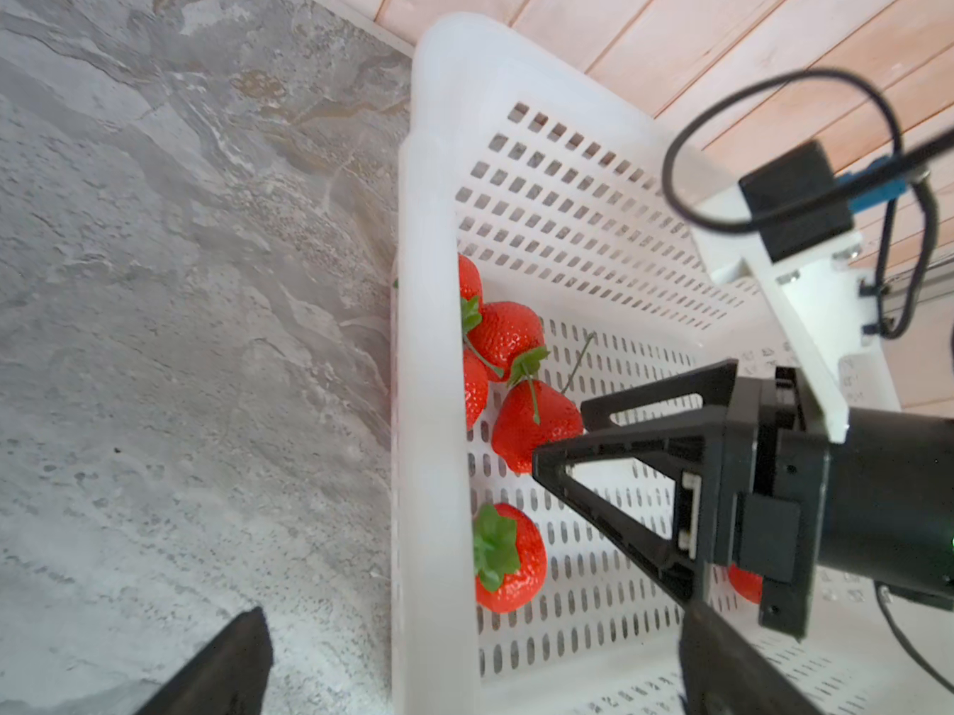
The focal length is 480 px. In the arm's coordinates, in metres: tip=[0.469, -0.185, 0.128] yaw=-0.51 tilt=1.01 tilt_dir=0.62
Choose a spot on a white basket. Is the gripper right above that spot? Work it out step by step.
White basket: pixel (530, 158)
Going straight down, the gripper lands at: (451, 622)
Gap right in the image ≈ 0.050 m
Gap up in the image ≈ 0.164 m
Image right, in the arm's axes = (cos(yaw), sin(yaw)) = (cos(-0.51), sin(-0.51)) = (0.873, -0.488)
Image up, in the arm's axes = (-sin(yaw), cos(yaw)) = (0.488, 0.873)
Move = gap right * image right + gap up * image up = 0.050 * (0.873, -0.488) + 0.164 * (0.488, 0.873) = (0.124, 0.119) m
New position = tip + move = (0.469, -0.185) + (0.124, 0.119) = (0.593, -0.066) m
Distance to move = sqrt(0.124^2 + 0.119^2) = 0.172 m
Lined up (within 0.02 m)? 0.172 >= 0.02, so no
